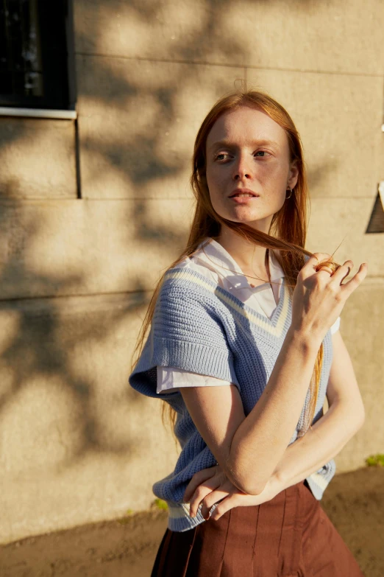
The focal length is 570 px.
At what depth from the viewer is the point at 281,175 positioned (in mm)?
1690

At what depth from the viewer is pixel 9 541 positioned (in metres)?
3.21

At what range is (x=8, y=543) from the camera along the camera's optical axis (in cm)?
320

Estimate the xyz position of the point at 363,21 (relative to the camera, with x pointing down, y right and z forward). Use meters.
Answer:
(-1.69, 1.08, 3.58)

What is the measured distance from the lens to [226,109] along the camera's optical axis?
1.66 m

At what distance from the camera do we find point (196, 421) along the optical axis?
143cm

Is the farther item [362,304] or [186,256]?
[362,304]

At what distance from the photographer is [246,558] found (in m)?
1.54

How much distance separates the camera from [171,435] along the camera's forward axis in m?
3.50

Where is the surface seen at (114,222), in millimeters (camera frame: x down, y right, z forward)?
(-376, -440, 3215)

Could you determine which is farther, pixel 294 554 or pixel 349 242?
pixel 349 242

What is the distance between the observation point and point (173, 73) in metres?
3.24

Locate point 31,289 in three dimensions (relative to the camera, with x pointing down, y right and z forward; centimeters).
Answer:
(1, -87, 308)

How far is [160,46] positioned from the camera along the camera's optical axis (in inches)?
126

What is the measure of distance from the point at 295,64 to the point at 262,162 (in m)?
2.13

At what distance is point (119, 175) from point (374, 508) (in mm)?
2599

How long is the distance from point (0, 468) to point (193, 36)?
266 centimetres

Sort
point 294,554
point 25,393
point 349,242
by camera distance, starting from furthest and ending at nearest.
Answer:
point 349,242 → point 25,393 → point 294,554

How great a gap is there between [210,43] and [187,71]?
0.74 ft

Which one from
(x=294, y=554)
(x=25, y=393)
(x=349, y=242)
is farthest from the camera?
(x=349, y=242)

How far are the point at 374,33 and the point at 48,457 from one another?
3.27m

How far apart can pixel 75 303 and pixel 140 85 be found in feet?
4.19

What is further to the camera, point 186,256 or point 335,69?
point 335,69
